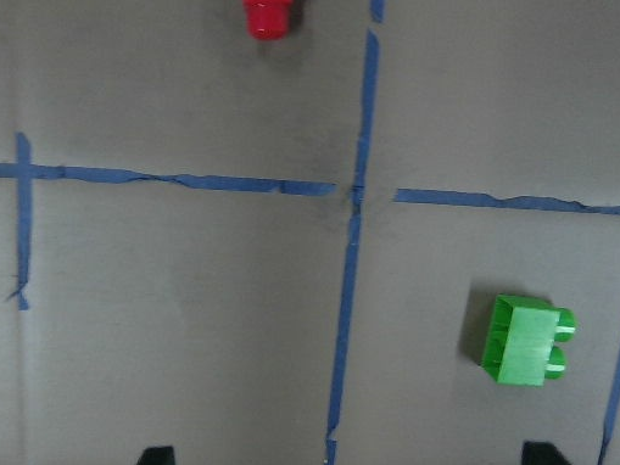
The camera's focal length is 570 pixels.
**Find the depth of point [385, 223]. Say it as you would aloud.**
forty-three centimetres

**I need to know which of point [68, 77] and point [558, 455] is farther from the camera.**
point [68, 77]

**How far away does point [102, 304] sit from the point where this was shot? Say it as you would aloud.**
forty-two centimetres

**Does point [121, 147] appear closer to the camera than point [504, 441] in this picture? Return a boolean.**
true

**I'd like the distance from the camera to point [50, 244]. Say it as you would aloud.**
forty-one centimetres

